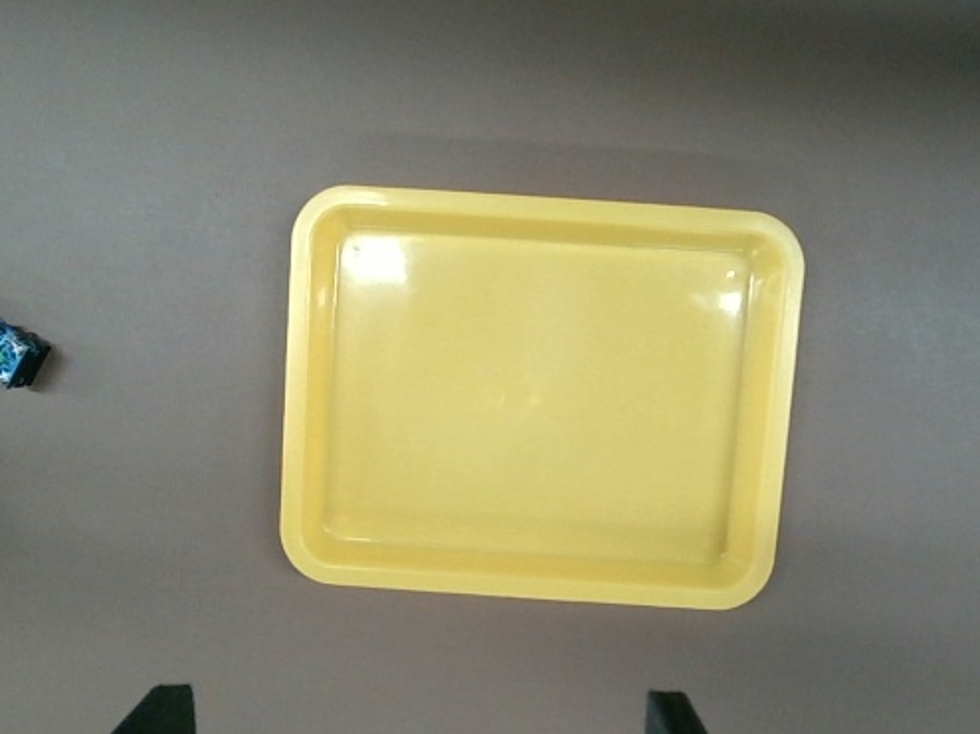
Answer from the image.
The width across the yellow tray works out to 13in.
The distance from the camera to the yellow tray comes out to 21in.
